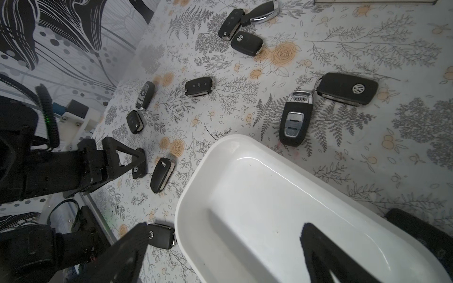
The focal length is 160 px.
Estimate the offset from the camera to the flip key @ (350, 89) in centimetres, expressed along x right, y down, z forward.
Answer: [16.5, -6.3, 20.8]
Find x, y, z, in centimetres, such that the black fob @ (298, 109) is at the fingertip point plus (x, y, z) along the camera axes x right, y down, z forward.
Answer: [10.8, -9.4, 13.7]
